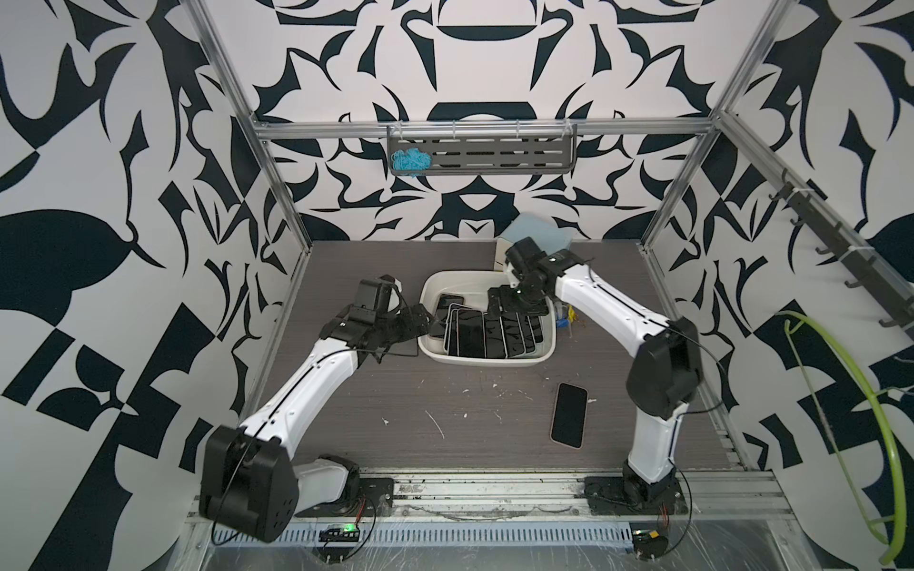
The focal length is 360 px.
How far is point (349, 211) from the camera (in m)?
1.176
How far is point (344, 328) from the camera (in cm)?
59.4
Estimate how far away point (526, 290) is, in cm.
73.3
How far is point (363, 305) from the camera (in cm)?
64.0
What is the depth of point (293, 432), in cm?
44.1
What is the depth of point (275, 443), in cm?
42.2
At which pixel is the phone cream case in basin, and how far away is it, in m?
(469, 345), 0.934 m
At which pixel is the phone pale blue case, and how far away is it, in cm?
(517, 341), 95.2 cm
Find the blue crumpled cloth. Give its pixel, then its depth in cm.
(412, 162), 92.2 cm
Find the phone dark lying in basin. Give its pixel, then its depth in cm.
(438, 320), 100.9 cm
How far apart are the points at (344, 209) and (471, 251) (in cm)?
43.8
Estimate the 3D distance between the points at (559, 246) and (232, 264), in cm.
84.5
